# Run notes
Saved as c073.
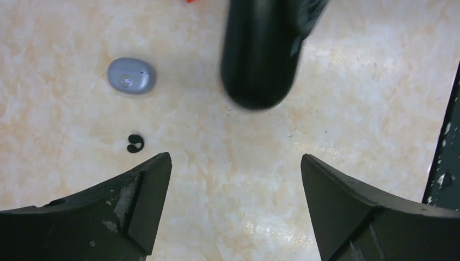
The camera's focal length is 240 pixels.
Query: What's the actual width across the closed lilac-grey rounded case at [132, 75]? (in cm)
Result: 6.2 cm
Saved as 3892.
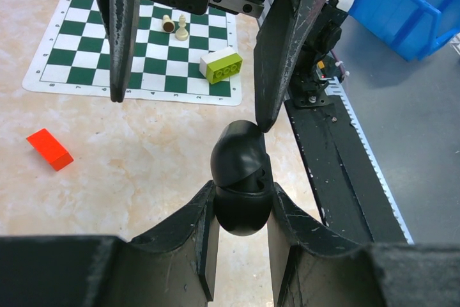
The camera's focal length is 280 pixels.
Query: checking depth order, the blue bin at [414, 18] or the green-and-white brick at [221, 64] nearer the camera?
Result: the green-and-white brick
